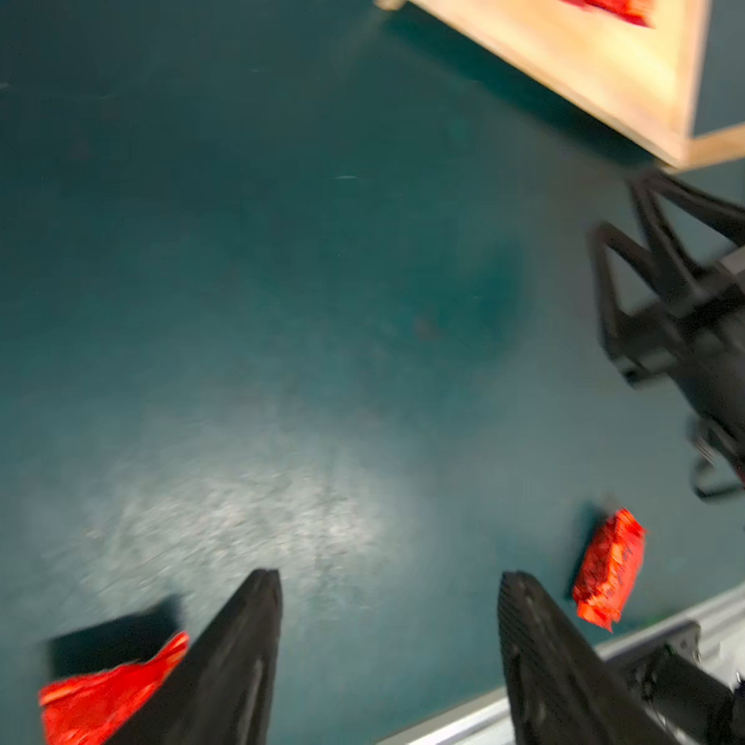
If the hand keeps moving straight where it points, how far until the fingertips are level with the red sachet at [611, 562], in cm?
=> Approximately 18.4 centimeters.
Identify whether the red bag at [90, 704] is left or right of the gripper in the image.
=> Looks like left.
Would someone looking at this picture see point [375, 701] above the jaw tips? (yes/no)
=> No.
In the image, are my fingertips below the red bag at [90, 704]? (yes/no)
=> No.
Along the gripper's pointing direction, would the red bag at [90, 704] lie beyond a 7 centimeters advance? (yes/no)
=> No.
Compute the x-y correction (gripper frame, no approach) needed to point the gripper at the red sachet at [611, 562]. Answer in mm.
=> Move the gripper 190 millimeters right and 220 millimeters down.
